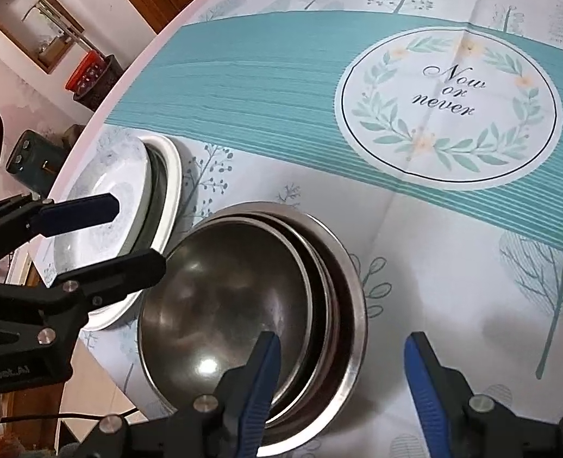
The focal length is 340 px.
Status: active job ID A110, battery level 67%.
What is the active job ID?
The active job ID is A110.
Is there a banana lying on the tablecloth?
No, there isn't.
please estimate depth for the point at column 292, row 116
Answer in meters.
0.296 m
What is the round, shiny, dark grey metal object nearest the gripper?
A metal bowl.
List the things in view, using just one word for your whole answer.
Tableware
